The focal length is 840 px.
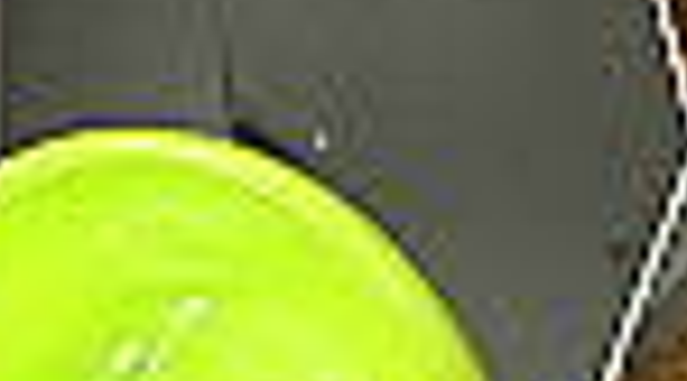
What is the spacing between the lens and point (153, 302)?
16.7 centimetres

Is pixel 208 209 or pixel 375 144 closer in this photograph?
pixel 208 209

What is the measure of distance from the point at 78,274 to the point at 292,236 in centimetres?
4.2

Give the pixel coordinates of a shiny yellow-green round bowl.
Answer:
(153, 376)

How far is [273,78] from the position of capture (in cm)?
45.4

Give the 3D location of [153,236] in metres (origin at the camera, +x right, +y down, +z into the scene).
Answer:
(-0.034, 0.008, 0.152)

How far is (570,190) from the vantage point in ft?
1.311

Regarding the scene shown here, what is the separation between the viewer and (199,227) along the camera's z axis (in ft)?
0.490

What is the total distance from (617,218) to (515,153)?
0.058 metres

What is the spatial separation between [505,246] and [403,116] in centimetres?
8.4

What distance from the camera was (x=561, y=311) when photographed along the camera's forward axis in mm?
388

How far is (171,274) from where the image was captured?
161 millimetres

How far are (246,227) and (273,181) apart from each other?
15 millimetres

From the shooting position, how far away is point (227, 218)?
0.478ft

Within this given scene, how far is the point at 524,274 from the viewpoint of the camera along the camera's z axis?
0.403 meters

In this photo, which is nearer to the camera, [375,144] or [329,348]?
[329,348]

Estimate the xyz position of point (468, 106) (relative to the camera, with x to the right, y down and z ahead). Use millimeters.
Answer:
(63, -42, 420)
